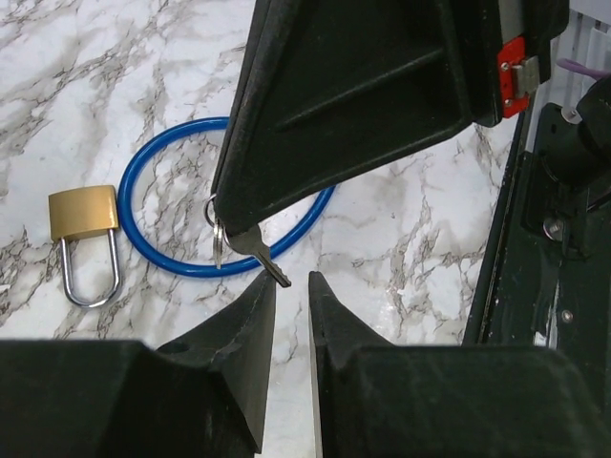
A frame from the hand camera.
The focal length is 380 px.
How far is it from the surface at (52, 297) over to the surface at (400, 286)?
12.6 in
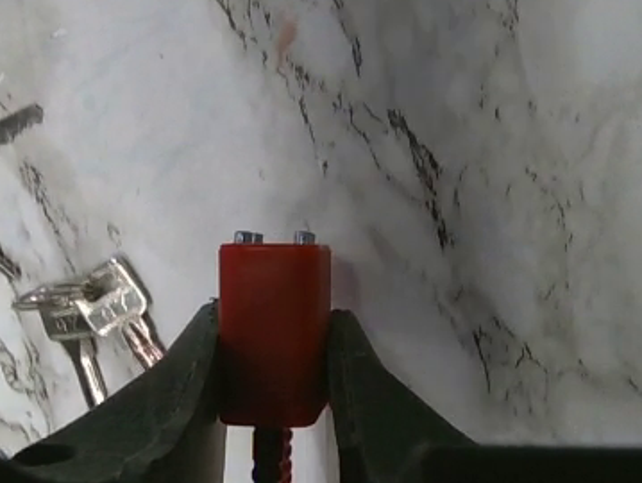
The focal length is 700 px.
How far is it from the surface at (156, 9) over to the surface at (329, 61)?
1.7 in
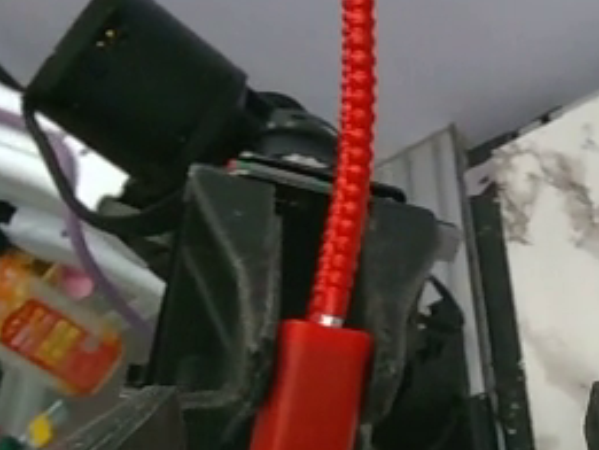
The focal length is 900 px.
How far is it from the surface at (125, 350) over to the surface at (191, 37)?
24.7 in
